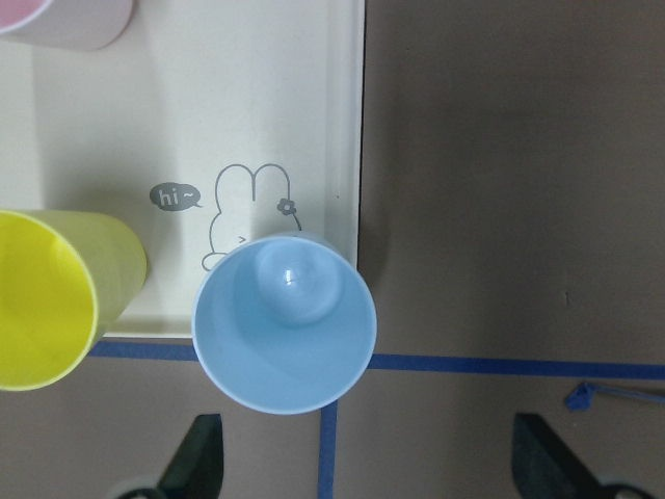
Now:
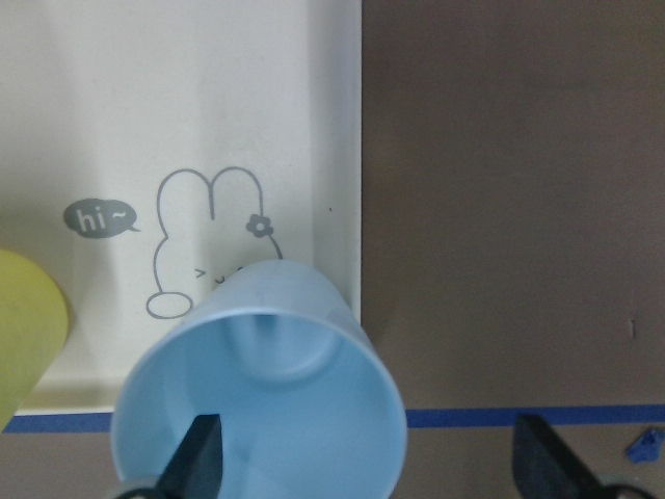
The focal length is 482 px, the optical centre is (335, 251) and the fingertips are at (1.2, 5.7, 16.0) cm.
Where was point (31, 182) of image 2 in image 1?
[129, 169]
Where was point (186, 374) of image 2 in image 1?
[231, 302]
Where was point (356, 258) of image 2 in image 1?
[355, 231]
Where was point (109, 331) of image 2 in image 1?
[173, 280]
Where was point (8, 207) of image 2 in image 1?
[112, 186]
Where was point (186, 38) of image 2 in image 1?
[244, 74]
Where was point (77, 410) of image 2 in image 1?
[148, 335]
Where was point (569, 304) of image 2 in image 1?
[517, 277]
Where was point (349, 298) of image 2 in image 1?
[349, 259]
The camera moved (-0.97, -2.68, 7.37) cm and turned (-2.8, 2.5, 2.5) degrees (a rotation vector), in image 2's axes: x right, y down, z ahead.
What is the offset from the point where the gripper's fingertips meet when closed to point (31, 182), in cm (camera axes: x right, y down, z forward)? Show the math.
Same point in image 1: (129, 169)
Lens distortion: small
With the camera's turn undone = (129, 169) rotated by (2.8, -2.5, -2.5) degrees = (98, 152)
Parallax in x = 98 - 31 = 67 px
Pixels from centre = 98 - 335 = -237 px
Depth = (focal length * move right - pixels from centre * move ahead) / parallax = (482 * (-0.97) - (-237) * 7.37) / 67 = (-467.54 - (-1746.69)) / 67 = 1279.15 / 67 = 19.1 cm
Right of the camera = (x - centre x) * depth / focal length = (31 - 335) * 19.1 / 482 = -12.0 cm
Down from the camera = (y - centre y) * depth / focal length = (182 - 251) * 19.1 / 482 = -2.7 cm
From the fingertips = (right, down, depth) - fingertips = (-12.0, -2.7, 19.1) - (1.2, 5.7, 16.0) = (-13.2, -8.4, 3.1) cm
Between the fingers? no
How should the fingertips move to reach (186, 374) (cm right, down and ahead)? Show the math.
Same point in image 1: (231, 302)
Lens distortion: small
With the camera's turn undone = (231, 302) rotated by (2.8, -2.5, -2.5) degrees = (211, 284)
Parallax in y = 284 - 374 = -90 px
Pixels from centre = 284 - 251 = 33 px
Depth = (focal length * move down - pixels from centre * move ahead) / parallax = (482 * (-2.68) - 33 * 7.37) / (-90) = (-1291.76 - 243.21) / (-90) = -1534.97 / (-90) = 17.1 cm
Right of the camera = (x - centre x) * depth / focal length = (186 - 335) * 17.1 / 482 = -5.3 cm
Down from the camera = (y - centre y) * depth / focal length = (374 - 251) * 17.1 / 482 = 4.4 cm
From the fingertips = (right, down, depth) - fingertips = (-5.3, 4.4, 17.1) - (1.2, 5.7, 16.0) = (-6.5, -1.3, 1.1) cm
Between the fingers? no
